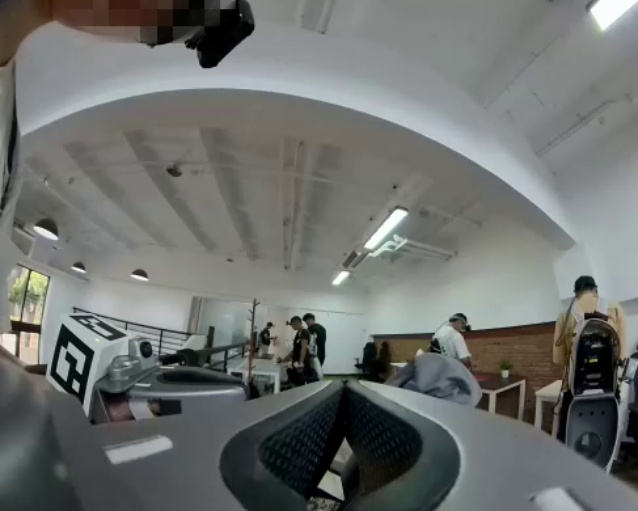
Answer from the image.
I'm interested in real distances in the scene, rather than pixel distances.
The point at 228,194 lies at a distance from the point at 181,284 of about 4.8 m.
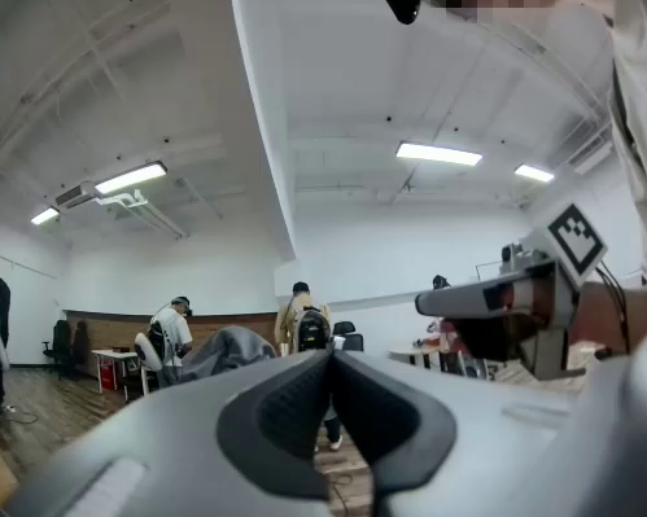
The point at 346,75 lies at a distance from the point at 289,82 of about 0.6 m.
